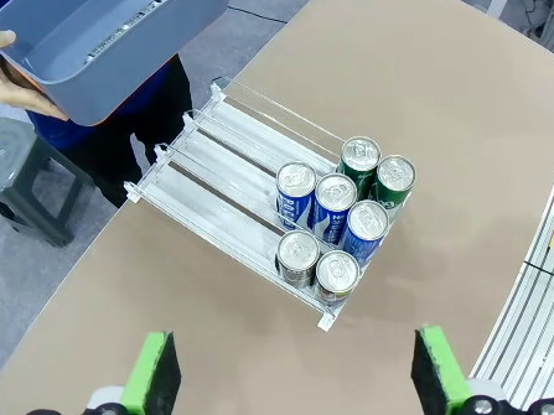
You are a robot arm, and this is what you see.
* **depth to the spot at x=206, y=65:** 196.7cm
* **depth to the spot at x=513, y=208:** 68.0cm
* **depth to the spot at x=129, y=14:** 54.7cm
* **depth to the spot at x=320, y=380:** 59.5cm
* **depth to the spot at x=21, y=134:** 131.7cm
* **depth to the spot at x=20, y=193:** 130.5cm
